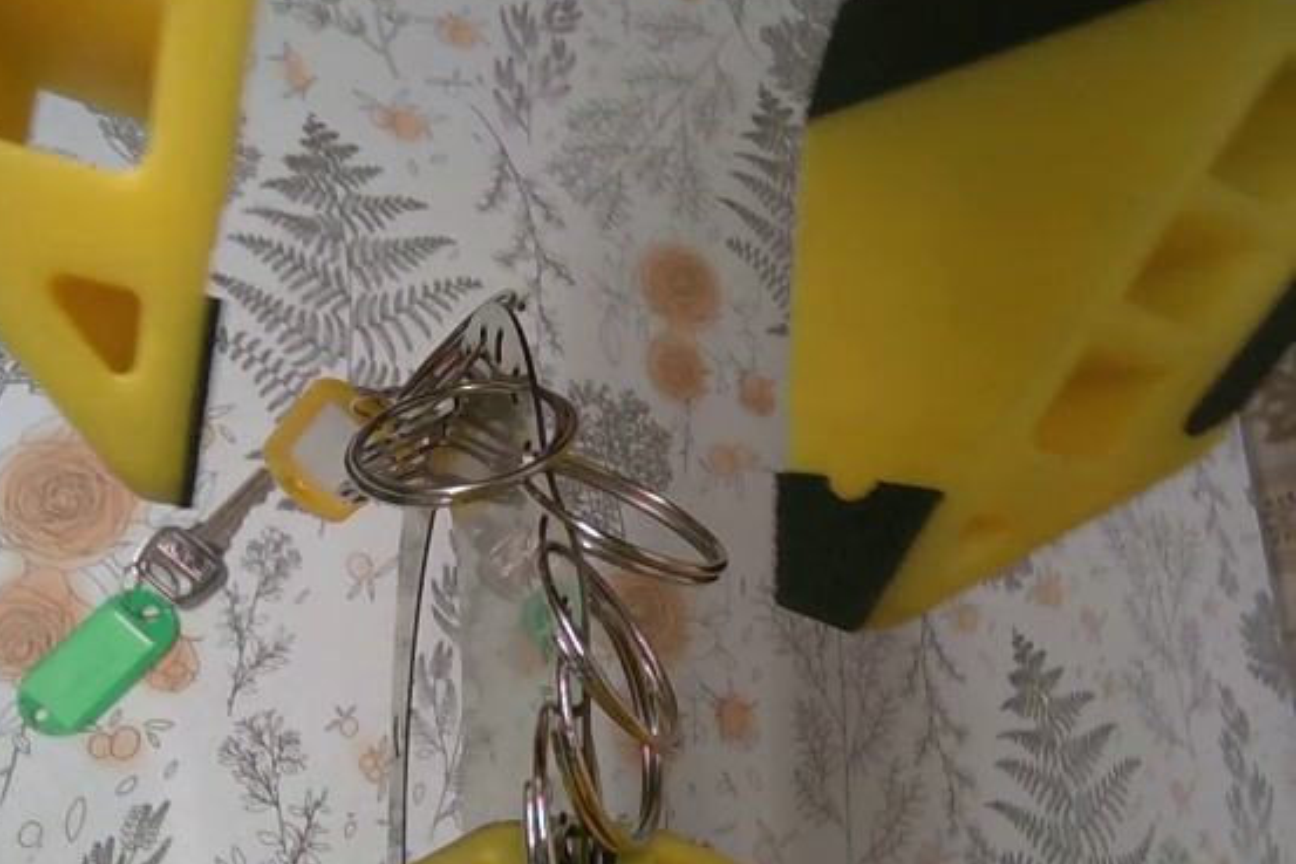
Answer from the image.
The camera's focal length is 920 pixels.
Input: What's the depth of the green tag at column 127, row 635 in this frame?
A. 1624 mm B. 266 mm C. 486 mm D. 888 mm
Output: B
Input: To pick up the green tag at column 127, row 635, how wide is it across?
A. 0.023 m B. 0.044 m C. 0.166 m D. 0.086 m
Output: A
